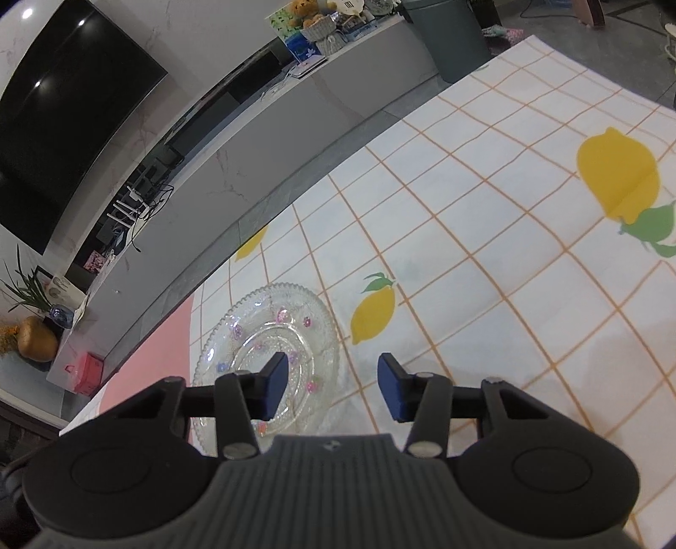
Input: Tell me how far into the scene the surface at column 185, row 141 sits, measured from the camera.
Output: 49.4 in
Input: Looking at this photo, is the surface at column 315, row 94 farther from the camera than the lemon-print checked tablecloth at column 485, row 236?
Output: yep
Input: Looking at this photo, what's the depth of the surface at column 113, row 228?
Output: 53.5 in
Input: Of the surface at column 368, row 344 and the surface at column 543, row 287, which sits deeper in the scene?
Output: the surface at column 368, row 344
